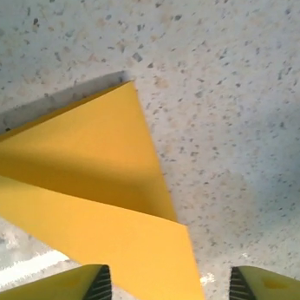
Need to know: does aligning with the paper plane at (87, 178) require a leftward move of the jaws?
A: No B: Yes
B: Yes
How far is the paper plane at (87, 178) from where the picture was taken?
A: 0.152 m B: 0.464 m C: 0.810 m D: 0.265 m
A: 0.152 m
